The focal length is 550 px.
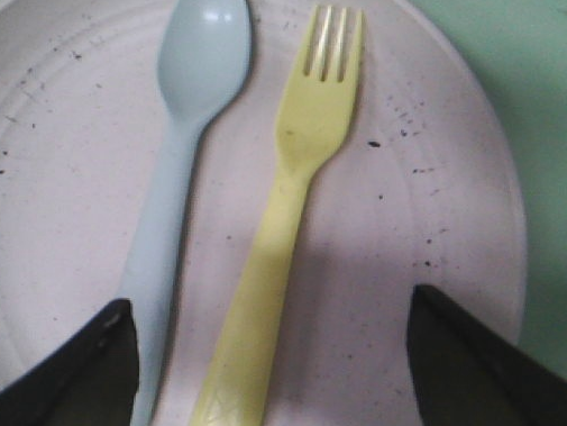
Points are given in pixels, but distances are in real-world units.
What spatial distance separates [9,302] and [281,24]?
0.453 feet

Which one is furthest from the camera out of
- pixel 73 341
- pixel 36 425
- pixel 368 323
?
pixel 368 323

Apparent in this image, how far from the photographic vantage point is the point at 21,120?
0.204 m

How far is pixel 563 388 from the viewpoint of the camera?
0.078 meters

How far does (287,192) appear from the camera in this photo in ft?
0.604

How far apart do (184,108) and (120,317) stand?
0.350ft

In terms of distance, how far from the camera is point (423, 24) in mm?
173

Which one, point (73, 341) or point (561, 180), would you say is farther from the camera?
point (561, 180)

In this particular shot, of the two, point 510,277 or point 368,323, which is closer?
point 510,277

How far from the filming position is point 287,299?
0.187 m

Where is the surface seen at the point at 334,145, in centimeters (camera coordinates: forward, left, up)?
(18.6, -1.7, 2.3)

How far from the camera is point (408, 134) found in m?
0.189

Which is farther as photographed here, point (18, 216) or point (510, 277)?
point (18, 216)

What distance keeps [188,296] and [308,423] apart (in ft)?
0.185

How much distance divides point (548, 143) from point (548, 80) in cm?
2.2

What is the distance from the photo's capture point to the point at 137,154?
19.8 centimetres

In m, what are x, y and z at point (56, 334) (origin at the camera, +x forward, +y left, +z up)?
(0.191, 0.078, -0.041)

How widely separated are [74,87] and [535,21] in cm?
16.8

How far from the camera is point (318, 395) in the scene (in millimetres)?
184

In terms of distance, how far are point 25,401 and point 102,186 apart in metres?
0.130

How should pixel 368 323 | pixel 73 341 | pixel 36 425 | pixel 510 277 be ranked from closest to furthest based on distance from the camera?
pixel 36 425 < pixel 73 341 < pixel 510 277 < pixel 368 323

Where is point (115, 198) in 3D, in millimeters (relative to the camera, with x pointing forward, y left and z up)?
(196, 60, 5)

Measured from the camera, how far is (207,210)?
0.631ft
